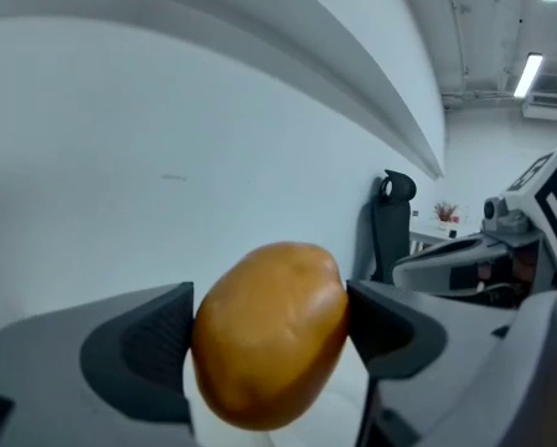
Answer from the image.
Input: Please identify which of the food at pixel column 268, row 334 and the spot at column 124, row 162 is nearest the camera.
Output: food at pixel column 268, row 334
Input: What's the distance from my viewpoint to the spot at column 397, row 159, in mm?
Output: 1156
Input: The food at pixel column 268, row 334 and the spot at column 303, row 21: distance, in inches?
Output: 24.2
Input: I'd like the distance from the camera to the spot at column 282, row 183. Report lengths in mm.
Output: 507
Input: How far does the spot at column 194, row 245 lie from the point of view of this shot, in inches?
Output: 15.2
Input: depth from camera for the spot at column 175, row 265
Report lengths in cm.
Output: 36.8
